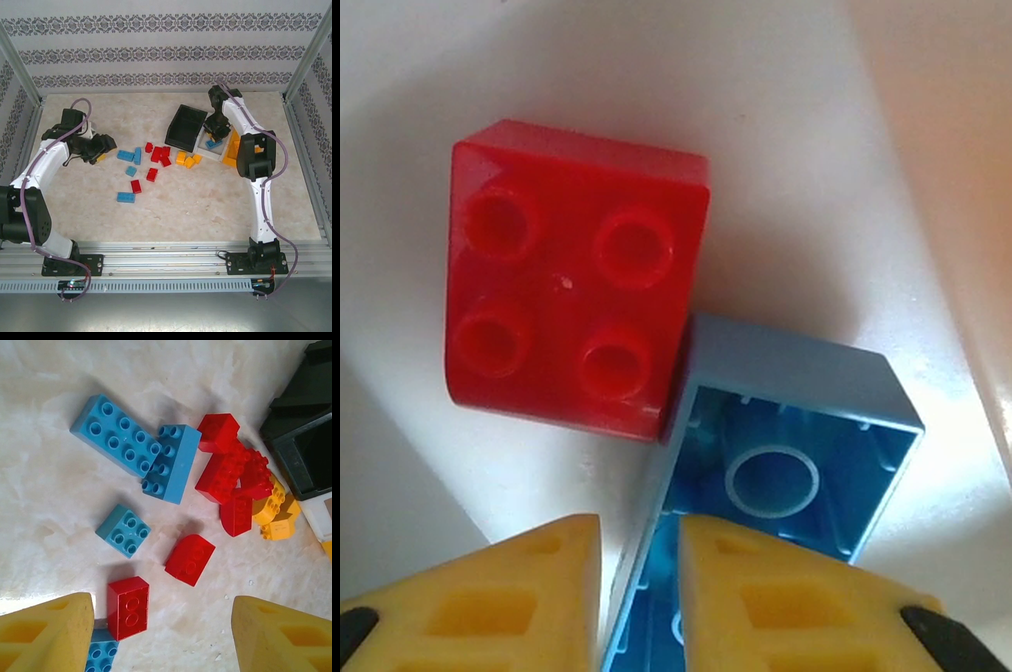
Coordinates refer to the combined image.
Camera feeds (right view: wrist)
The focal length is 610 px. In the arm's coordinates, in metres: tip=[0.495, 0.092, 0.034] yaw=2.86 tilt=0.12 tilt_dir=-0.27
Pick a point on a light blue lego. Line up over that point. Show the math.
Light blue lego: at (792, 440)
Where the gripper would land: (641, 536)
Offset right in the picture ≈ 0.022 m
Offset up in the picture ≈ 0.019 m
Picture right, in the arm's axes = (cos(yaw), sin(yaw)) = (cos(2.86), sin(2.86)) = (-0.961, 0.278)
Picture up, in the arm's axes = (-sin(yaw), cos(yaw)) = (-0.278, -0.961)
Move = offset right * picture right + offset up * picture up = 0.022 * (-0.961, 0.278) + 0.019 * (-0.278, -0.961) = (-0.026, -0.012) m
Goal = tip + move = (0.495, 0.092) + (-0.026, -0.012) = (0.469, 0.080) m
Length of the move = sqrt((-0.026)^2 + (-0.012)^2) = 0.029 m
Lined up before the move (within 0.02 m)? 0.029 >= 0.02, so no
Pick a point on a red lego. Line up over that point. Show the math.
Red lego: at (568, 286)
Where the gripper would land: (641, 536)
Offset right in the picture ≈ -0.010 m
Offset up in the picture ≈ 0.041 m
Picture right, in the arm's axes = (cos(yaw), sin(yaw)) = (cos(2.86), sin(2.86)) = (-0.961, 0.278)
Picture up, in the arm's axes = (-sin(yaw), cos(yaw)) = (-0.278, -0.961)
Move = offset right * picture right + offset up * picture up = -0.010 * (-0.961, 0.278) + 0.041 * (-0.278, -0.961) = (-0.002, -0.042) m
Goal = tip + move = (0.495, 0.092) + (-0.002, -0.042) = (0.493, 0.050) m
Length of the move = sqrt((-0.002)^2 + (-0.042)^2) = 0.042 m
Lined up before the move (within 0.02 m)? 0.042 >= 0.02, so no
